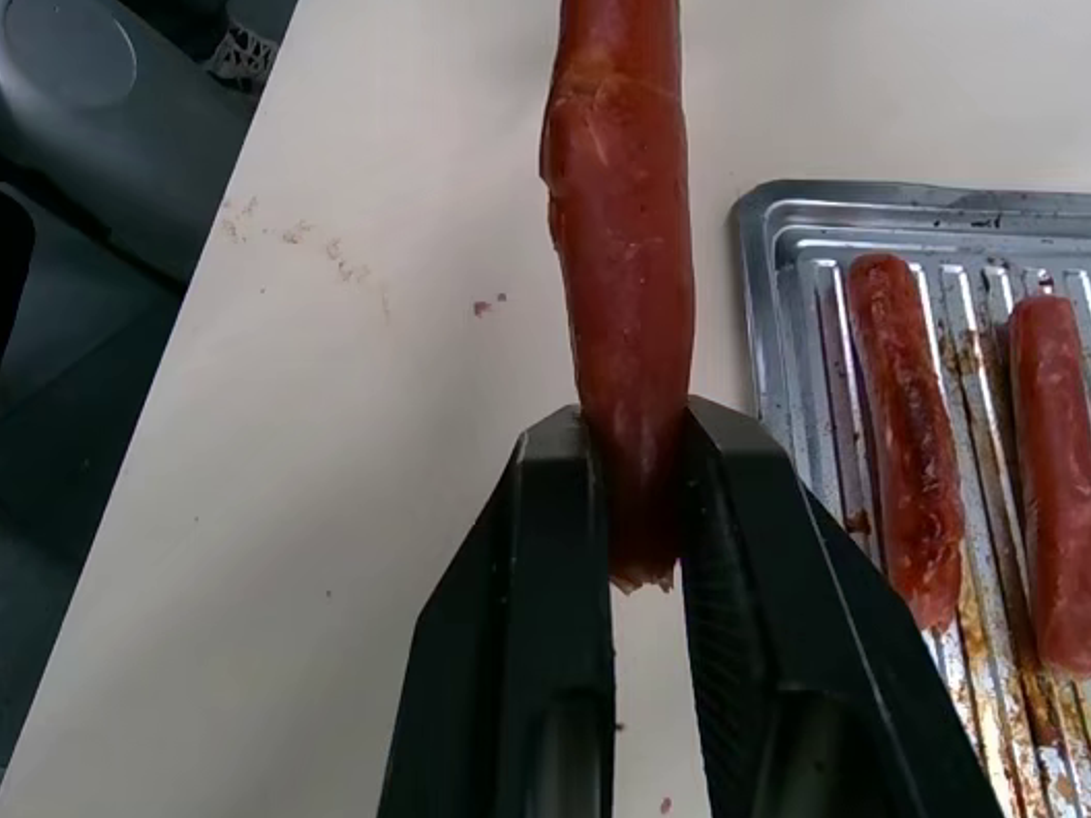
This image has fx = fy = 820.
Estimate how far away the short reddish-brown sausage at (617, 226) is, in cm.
9.5
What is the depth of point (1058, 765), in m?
0.183
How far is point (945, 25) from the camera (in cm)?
26.8
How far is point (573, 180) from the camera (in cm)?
9.1
